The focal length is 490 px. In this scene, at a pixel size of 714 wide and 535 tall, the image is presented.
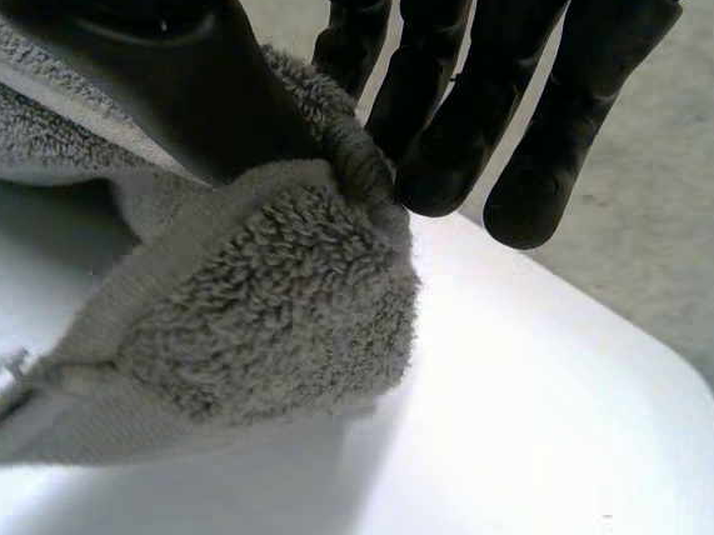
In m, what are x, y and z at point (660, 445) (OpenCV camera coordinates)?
(0.252, 0.148, 0.404)

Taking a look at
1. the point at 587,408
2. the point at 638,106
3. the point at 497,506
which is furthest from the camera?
the point at 638,106

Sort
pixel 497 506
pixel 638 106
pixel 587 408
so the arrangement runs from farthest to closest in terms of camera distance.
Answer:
pixel 638 106 > pixel 587 408 > pixel 497 506

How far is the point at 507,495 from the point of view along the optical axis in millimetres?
270

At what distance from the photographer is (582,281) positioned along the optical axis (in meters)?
0.653

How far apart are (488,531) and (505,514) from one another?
19 millimetres

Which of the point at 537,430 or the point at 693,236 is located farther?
the point at 693,236

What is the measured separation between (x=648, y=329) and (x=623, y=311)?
40 mm

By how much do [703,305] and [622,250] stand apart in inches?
4.82

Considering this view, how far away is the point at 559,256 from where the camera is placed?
0.653 meters

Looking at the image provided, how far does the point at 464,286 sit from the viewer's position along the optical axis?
1.605 feet

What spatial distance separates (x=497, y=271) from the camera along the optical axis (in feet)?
1.853

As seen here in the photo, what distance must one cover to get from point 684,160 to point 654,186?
4.3 cm

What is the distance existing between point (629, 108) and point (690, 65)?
0.239 feet

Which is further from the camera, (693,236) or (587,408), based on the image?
(693,236)

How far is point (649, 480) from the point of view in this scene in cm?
35.3

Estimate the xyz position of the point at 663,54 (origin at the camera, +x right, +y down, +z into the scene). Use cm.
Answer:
(34.7, -24.1, 53.7)

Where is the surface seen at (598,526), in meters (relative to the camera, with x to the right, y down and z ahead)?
(0.140, 0.150, 0.285)

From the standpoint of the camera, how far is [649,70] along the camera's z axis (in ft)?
1.795

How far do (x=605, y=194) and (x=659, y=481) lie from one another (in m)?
0.364

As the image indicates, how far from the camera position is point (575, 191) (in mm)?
619

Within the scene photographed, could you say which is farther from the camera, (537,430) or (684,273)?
(684,273)

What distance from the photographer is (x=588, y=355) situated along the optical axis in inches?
19.08
